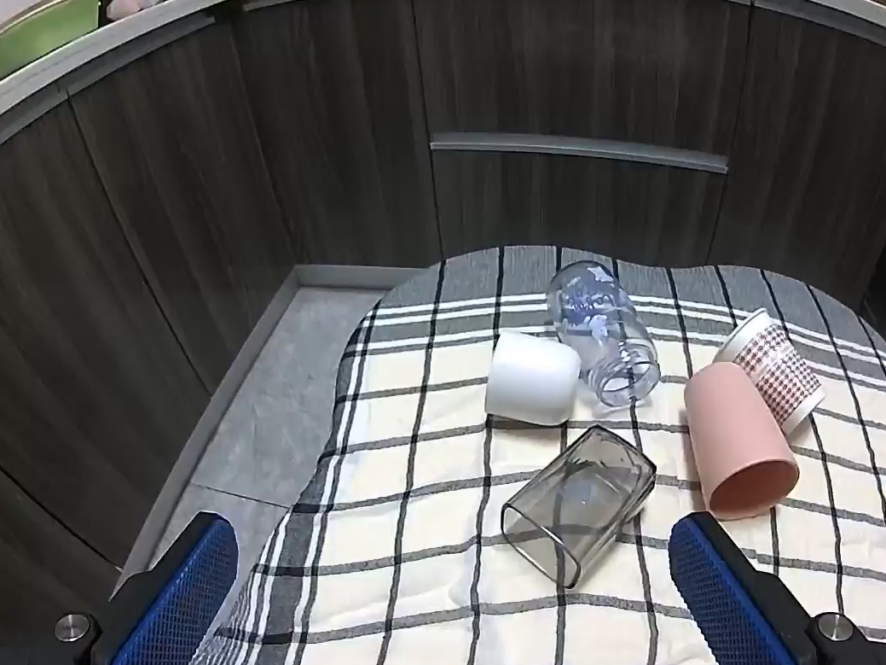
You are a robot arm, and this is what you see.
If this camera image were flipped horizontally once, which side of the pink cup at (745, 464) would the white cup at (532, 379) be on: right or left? Right
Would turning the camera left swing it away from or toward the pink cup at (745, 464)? Away from
